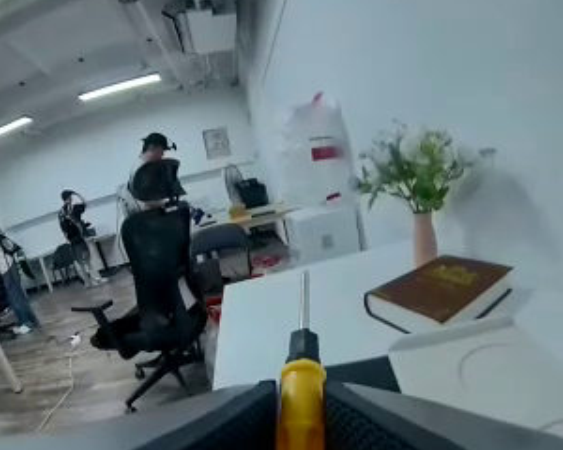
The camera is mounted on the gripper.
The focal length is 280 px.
(1) Given 10 m, is the spot at pixel (83, 134) nearer the camera than that?
1) Yes 2) No
Solution: 1
(2) Pick the nearer of the spot at pixel (102, 235) and the spot at pixel (406, 280).
1) the spot at pixel (406, 280) 2) the spot at pixel (102, 235)
Solution: 1
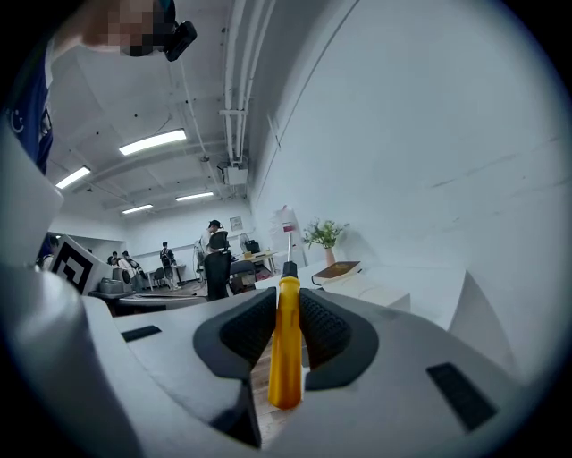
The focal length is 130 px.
(3) Given 1 m, is the spot at pixel (292, 204) nearer the camera than that?
1) No 2) Yes
Solution: 1
(4) Pick the nearer of the spot at pixel (213, 258) and the spot at pixel (226, 171).
1) the spot at pixel (226, 171) 2) the spot at pixel (213, 258)
Solution: 2
